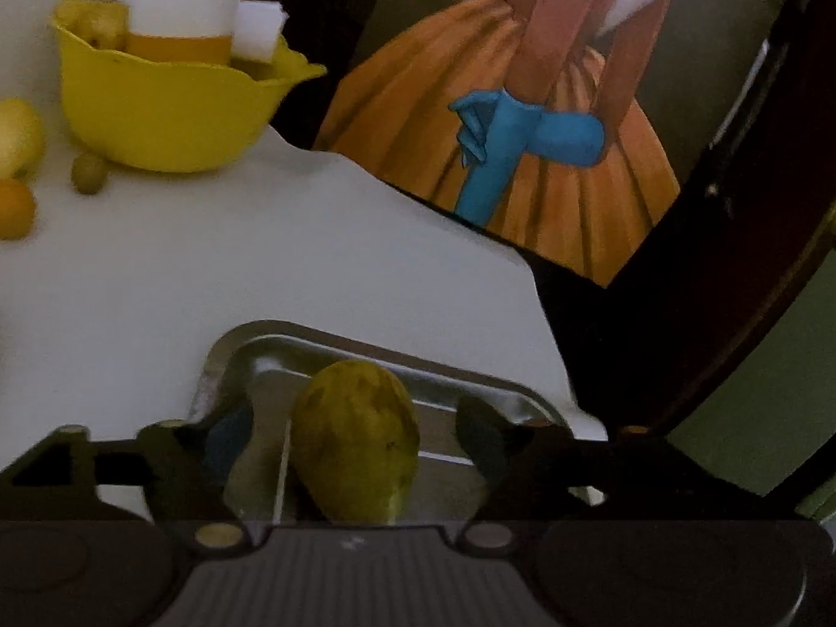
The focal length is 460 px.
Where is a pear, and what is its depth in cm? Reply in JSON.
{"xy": [356, 444], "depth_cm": 15.6}
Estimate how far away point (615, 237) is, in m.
0.720
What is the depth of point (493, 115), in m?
0.619
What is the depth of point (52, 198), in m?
0.245
